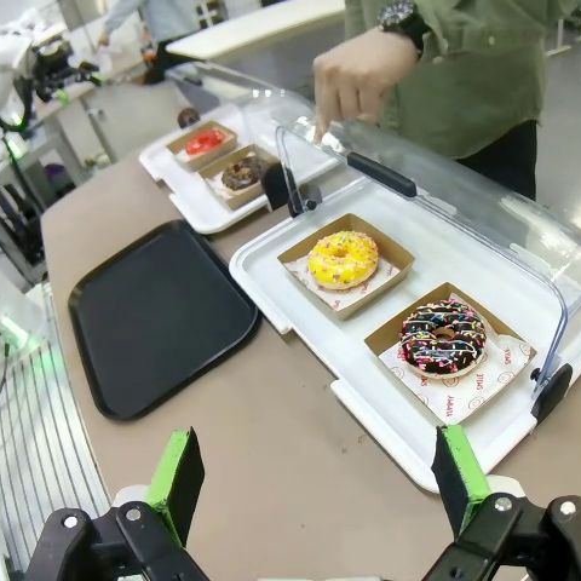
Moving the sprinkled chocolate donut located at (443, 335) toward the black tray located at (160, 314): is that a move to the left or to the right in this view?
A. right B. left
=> B
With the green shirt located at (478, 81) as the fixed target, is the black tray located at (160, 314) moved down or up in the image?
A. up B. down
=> A
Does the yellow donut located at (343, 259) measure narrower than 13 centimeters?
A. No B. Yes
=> B
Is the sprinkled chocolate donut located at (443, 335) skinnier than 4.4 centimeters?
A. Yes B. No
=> B
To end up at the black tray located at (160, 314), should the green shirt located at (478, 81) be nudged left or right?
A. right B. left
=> B
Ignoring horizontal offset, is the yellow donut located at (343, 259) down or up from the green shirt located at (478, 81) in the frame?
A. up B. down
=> B
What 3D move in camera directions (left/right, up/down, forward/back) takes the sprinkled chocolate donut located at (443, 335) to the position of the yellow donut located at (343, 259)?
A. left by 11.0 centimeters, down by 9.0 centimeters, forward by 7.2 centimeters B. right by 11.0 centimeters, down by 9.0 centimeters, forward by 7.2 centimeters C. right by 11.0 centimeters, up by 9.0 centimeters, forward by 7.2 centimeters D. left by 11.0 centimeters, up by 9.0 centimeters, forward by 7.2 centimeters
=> D
